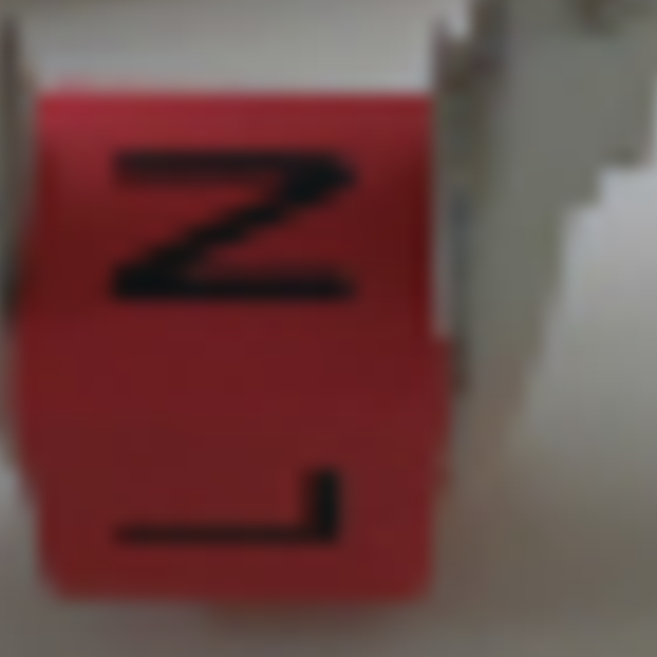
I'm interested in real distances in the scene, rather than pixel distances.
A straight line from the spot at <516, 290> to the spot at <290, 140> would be 25 millimeters long.
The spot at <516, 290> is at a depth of 170 millimeters.
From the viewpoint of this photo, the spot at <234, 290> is 171 millimeters away.
